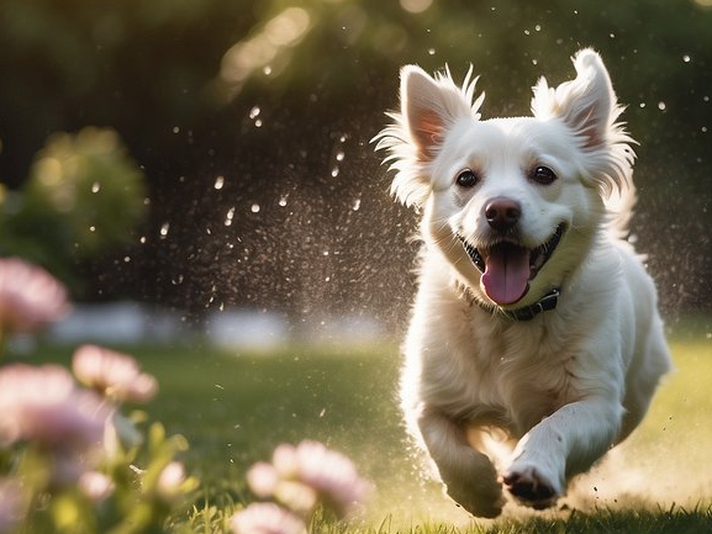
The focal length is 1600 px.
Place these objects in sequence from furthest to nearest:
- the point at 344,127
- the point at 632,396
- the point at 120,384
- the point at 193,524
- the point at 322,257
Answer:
the point at 344,127
the point at 322,257
the point at 632,396
the point at 193,524
the point at 120,384

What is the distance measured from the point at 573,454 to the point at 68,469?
206cm

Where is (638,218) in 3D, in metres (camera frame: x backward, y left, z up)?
(-9.86, -1.75, 0.30)

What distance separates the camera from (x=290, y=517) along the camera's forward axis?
294 cm

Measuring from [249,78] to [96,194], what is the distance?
7.28ft

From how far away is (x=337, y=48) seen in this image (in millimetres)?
10678

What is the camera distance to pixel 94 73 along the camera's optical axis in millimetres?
11634

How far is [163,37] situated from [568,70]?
293cm

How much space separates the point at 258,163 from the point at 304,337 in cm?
123

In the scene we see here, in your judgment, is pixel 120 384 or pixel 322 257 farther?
pixel 322 257

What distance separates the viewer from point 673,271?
30.3 ft

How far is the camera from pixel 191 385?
27.1 feet

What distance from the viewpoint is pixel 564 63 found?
38.3ft

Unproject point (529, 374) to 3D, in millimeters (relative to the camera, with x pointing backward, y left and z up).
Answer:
(-4868, -530, -328)

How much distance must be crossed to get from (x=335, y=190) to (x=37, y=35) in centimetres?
423

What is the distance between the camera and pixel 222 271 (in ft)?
22.9

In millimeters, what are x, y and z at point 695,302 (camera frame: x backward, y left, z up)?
(-10451, -2237, -234)

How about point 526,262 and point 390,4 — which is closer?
point 526,262

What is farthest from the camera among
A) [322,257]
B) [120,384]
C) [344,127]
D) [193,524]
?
[344,127]

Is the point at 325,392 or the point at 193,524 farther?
the point at 325,392

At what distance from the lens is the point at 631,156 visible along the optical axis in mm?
5233

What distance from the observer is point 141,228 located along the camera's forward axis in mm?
10901

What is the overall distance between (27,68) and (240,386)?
13.5 feet
